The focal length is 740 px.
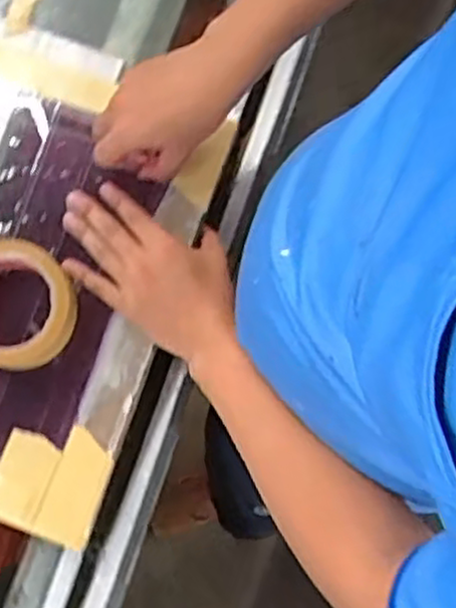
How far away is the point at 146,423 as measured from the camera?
67.2cm

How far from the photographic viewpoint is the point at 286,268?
463mm

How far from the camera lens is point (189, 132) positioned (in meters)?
0.58

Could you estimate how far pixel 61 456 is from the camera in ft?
2.02

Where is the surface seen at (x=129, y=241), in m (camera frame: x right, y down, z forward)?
(-0.083, -0.051, 0.613)

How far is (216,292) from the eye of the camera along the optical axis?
0.60m

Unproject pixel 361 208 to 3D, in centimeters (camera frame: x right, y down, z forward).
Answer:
(6.8, -5.0, 41.3)

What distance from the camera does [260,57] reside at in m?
0.55

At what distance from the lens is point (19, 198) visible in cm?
64.6

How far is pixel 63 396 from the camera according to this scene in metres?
0.63

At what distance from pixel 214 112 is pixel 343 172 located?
165mm

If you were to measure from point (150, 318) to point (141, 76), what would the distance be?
192 millimetres

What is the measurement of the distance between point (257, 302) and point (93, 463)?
224 millimetres

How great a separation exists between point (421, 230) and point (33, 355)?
35.5 cm

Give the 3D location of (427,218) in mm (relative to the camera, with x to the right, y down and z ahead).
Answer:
(88, -38, 358)

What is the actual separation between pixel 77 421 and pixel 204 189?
8.94 inches

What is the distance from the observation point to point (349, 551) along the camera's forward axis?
1.513 ft
